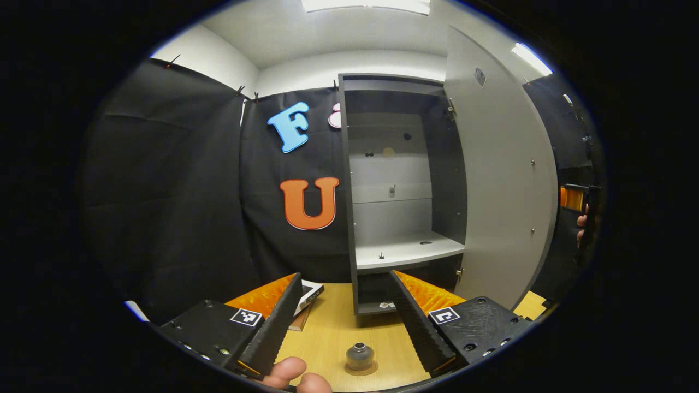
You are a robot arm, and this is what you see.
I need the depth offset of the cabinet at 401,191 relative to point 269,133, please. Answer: Roughly -22.0 cm
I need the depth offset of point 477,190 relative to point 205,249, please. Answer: Roughly -18.6 cm
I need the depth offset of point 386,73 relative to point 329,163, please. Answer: Roughly -45.0 cm
